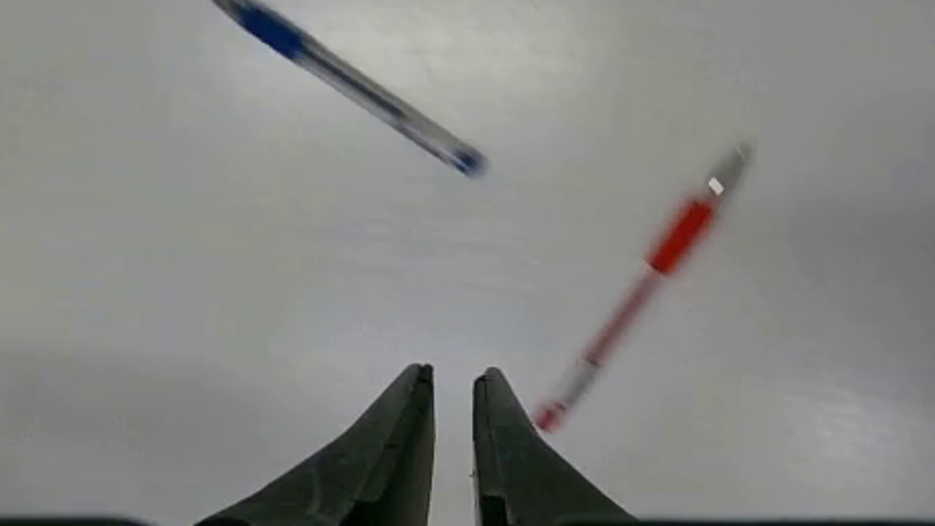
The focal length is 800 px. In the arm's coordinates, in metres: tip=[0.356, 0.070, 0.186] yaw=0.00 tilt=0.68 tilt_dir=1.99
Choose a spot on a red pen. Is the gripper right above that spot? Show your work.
Red pen: pixel (693, 217)
Going straight down, the gripper lands at: (609, 225)
Gap right in the picture: about 0.030 m
Gap up in the picture: about 0.005 m
Picture right, in the arm's axes = (cos(yaw), sin(yaw)) = (cos(0.00), sin(0.00)) = (1.000, 0.000)
Picture up, in the arm's axes = (-sin(yaw), cos(yaw)) = (0.000, 1.000)
Move = gap right * picture right + gap up * picture up = 0.030 * (1.000, 0.000) + 0.005 * (0.000, 1.000) = (0.030, 0.005) m
Goal = tip + move = (0.356, 0.070) + (0.030, 0.005) = (0.386, 0.075) m
Distance to move = sqrt(0.030^2 + 0.005^2) = 0.030 m
Lined up (within 0.02 m)? 0.030 >= 0.02, so no
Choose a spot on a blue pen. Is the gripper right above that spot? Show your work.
Blue pen: pixel (290, 41)
Going straight down, the gripper lands at: (609, 225)
Gap right in the picture: about -0.128 m
Gap up in the picture: about 0.068 m
Picture right, in the arm's axes = (cos(yaw), sin(yaw)) = (cos(0.00), sin(0.00)) = (1.000, 0.000)
Picture up, in the arm's axes = (-sin(yaw), cos(yaw)) = (0.000, 1.000)
Move = gap right * picture right + gap up * picture up = -0.128 * (1.000, 0.000) + 0.068 * (0.000, 1.000) = (-0.128, 0.068) m
Goal = tip + move = (0.356, 0.070) + (-0.128, 0.068) = (0.228, 0.138) m
Distance to move = sqrt((-0.128)^2 + 0.068^2) = 0.145 m
Lined up (within 0.02 m)? 0.145 >= 0.02, so no
